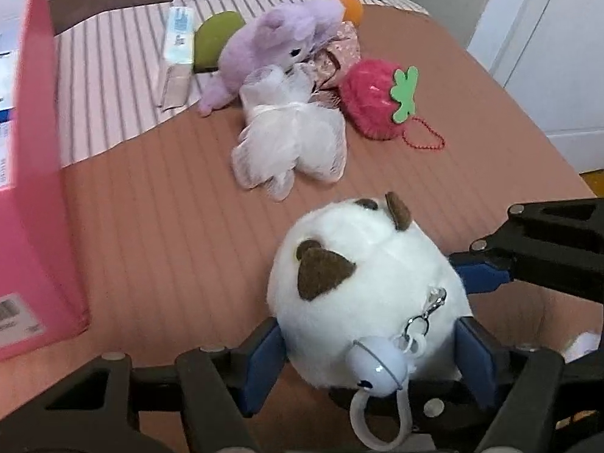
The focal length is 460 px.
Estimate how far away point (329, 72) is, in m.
0.337
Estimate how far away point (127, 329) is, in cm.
19.9
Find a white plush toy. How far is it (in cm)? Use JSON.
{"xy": [355, 270], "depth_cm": 15.0}
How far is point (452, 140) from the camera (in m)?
0.356
